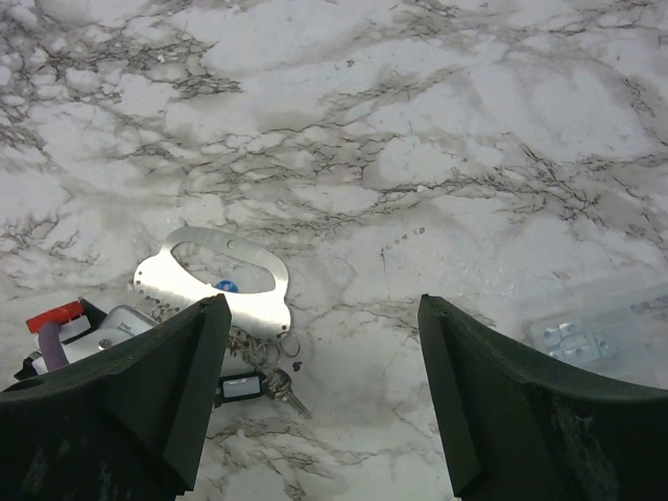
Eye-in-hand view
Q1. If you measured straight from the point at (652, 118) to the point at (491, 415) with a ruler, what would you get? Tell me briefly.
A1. It comes to 38.1 centimeters.

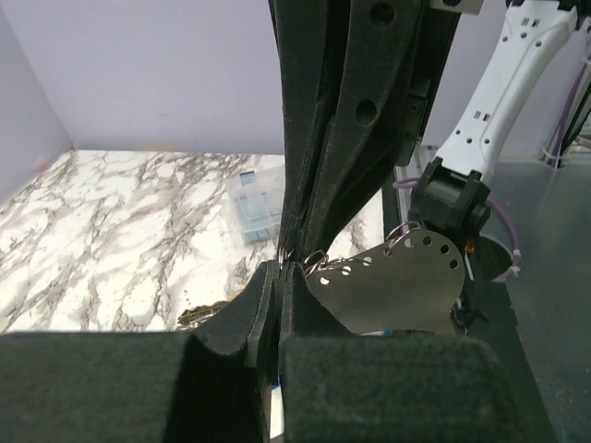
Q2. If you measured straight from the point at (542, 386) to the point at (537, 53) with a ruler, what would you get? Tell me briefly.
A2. It comes to 35.2 centimeters.

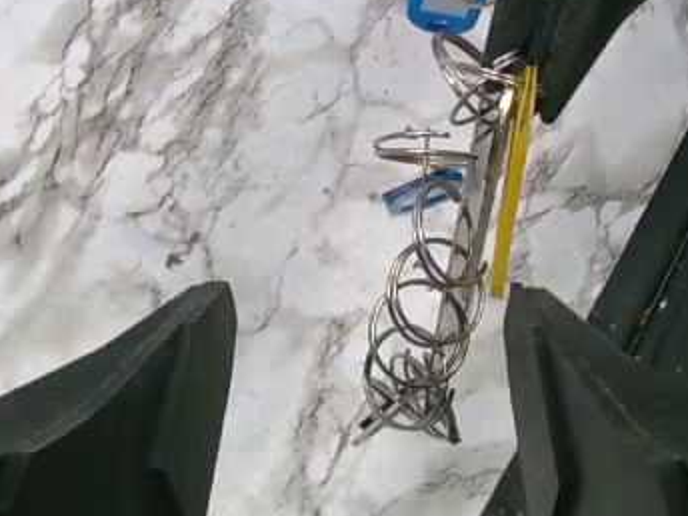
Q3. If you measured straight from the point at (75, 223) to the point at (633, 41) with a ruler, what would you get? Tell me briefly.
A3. It comes to 35.1 centimeters.

